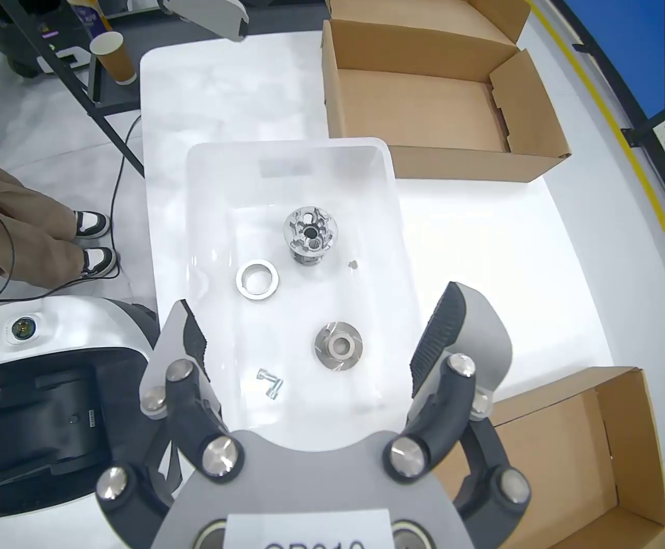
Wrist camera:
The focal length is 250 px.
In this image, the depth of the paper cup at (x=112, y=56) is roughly 0.519 metres.
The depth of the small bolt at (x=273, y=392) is 0.266 metres.
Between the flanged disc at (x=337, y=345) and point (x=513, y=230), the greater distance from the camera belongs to point (x=513, y=230).
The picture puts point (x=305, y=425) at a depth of 0.260 metres.
